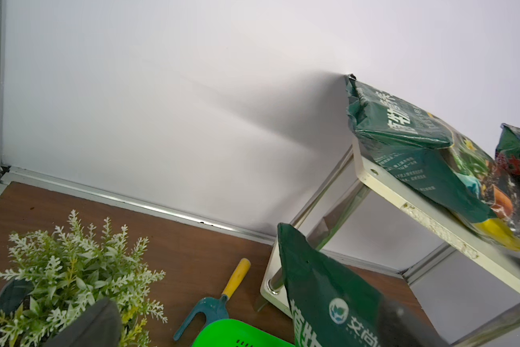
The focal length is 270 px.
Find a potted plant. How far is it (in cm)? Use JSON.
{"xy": [72, 268], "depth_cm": 24.6}
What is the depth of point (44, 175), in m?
0.53
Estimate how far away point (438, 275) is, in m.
0.80
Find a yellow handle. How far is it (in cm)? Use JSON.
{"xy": [245, 265], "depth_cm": 56.1}
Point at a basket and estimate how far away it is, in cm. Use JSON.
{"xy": [231, 346], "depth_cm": 39.1}
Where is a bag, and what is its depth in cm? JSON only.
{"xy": [427, 155], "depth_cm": 33.5}
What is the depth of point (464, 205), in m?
0.34
